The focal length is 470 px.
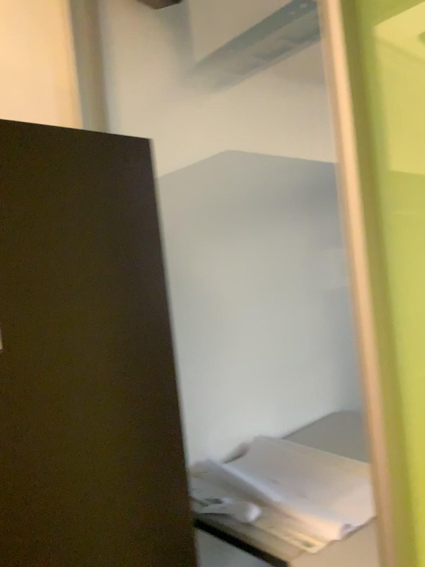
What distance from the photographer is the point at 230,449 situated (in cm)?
200

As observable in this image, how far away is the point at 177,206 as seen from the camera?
1.90 meters

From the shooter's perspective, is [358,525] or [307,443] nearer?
[358,525]

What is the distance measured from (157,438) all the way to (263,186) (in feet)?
4.82

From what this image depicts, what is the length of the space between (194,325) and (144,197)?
92 centimetres

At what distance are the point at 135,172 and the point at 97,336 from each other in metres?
0.38

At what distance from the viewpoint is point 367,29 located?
89 cm

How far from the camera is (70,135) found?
994 mm

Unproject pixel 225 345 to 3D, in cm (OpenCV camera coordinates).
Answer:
(6, 29, 203)

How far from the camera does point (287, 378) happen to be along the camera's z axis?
7.47ft

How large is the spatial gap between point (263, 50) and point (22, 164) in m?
1.71

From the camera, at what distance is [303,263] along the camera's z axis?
2.42m

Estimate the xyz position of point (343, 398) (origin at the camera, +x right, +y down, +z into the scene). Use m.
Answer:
(0.67, 0.62, 2.39)

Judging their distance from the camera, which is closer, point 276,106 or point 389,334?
point 389,334

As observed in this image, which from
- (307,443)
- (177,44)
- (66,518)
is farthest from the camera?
(307,443)

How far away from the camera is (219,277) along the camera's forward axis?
6.65ft

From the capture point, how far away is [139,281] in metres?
1.08

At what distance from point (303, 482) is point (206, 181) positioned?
1.25m

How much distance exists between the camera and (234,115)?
84.4 inches

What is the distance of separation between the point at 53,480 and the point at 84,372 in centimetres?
21

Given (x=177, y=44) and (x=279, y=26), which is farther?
(x=279, y=26)

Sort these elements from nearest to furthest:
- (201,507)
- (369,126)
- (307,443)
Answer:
(369,126), (201,507), (307,443)

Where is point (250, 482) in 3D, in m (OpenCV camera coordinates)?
(0.14, 0.75, 1.71)
